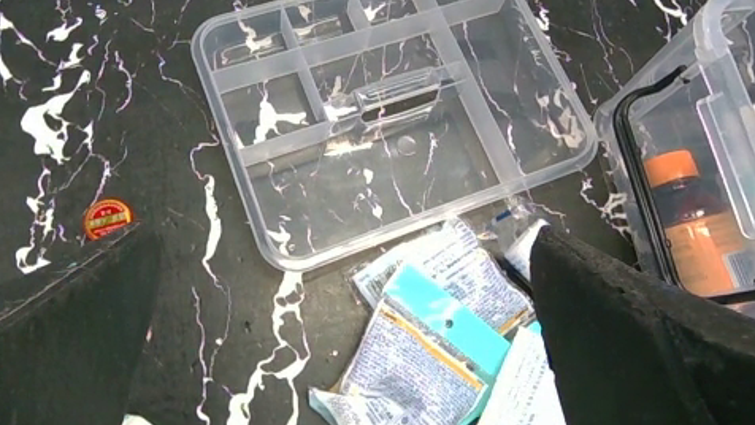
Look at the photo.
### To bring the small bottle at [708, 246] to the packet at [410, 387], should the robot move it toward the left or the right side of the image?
left

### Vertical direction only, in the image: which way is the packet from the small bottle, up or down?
down

